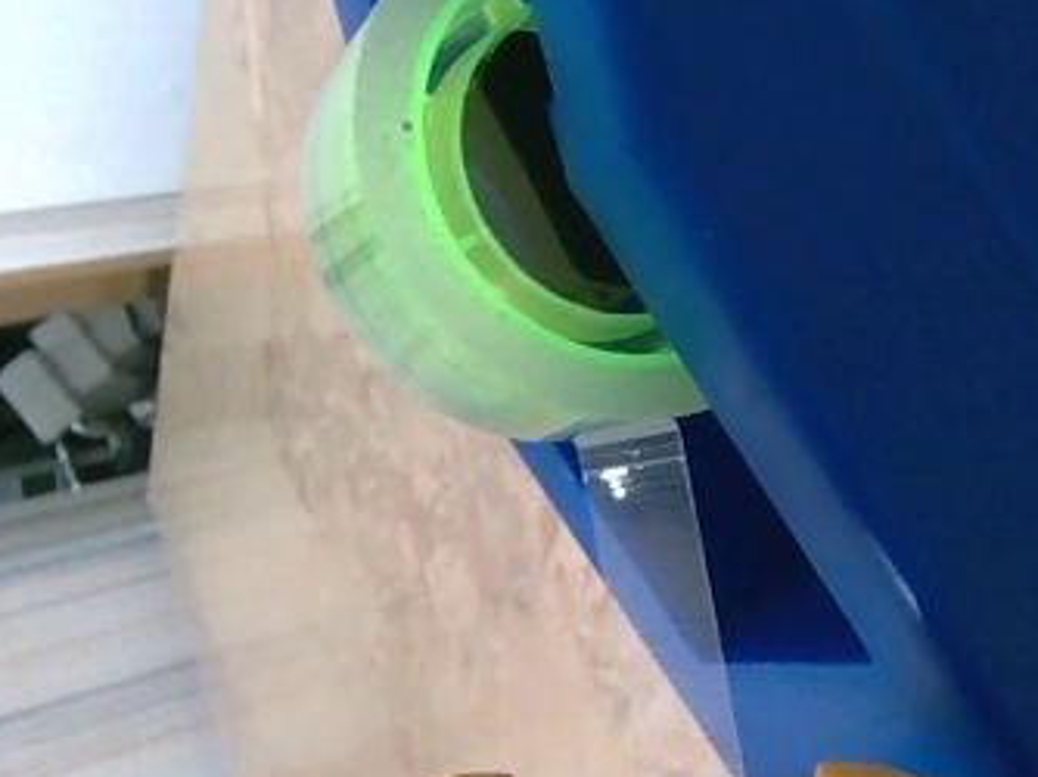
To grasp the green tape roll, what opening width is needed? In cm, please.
2.2 cm.
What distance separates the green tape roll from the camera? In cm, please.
9.4 cm.
